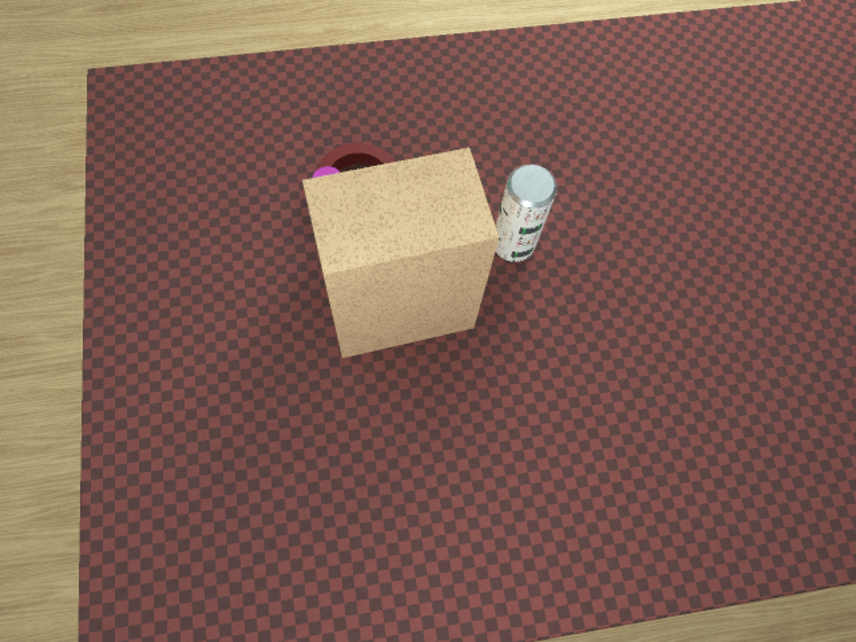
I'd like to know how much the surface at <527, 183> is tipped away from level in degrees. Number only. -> 0
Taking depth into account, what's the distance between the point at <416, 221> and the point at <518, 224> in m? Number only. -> 0.186
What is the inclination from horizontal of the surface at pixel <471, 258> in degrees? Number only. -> 90
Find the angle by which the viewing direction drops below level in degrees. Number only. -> 68
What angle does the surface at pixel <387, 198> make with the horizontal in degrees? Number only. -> 0
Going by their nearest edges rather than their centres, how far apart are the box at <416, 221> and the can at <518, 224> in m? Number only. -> 0.050
